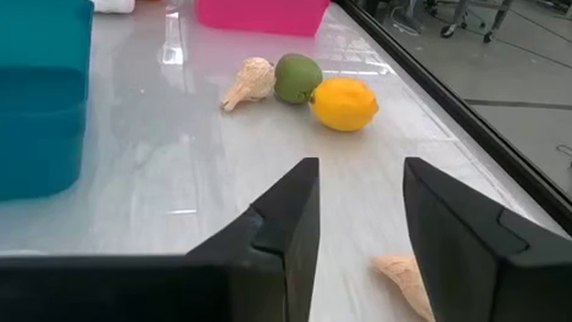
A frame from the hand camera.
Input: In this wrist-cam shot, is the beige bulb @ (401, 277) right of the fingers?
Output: Yes
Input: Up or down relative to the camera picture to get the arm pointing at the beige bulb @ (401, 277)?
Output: Down
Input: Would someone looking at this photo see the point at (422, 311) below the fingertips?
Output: Yes
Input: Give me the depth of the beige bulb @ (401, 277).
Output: 238 millimetres
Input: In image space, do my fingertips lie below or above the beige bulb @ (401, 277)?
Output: Above
